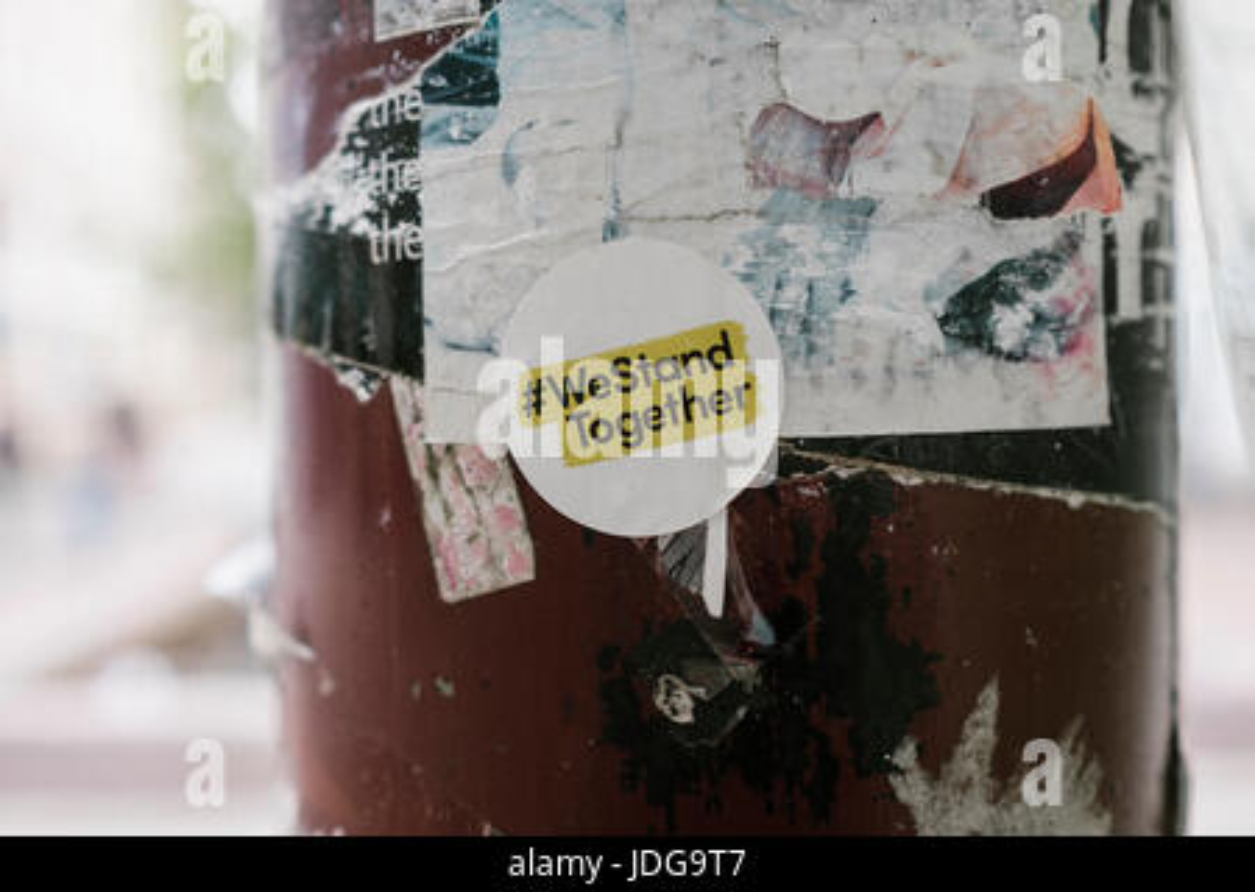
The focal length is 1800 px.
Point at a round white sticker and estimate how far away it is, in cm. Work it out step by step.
Pixel: (642, 388)
Edges: (626, 241), (656, 533)
Size in pixels = sqrt((656 - 626)^2 + (533 - 241)^2) = 294 px
Physical size: about 6.4 cm
Distance from the camera = focal length * physical size / size in pixels = 1800 * 6.4 / 294 = 39.2 cm
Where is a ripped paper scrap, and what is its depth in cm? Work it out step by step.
Pixel: (464, 508)
Edges: (397, 377), (503, 586)
Size in pixels = sqrt((503 - 397)^2 + (586 - 377)^2) = 234 px
Physical size: about 5.3 cm
Distance from the camera = focal length * physical size / size in pixels = 1800 * 5.3 / 234 = 40.8 cm
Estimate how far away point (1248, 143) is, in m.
0.438
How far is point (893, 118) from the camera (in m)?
0.393
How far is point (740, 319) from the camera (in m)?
0.391
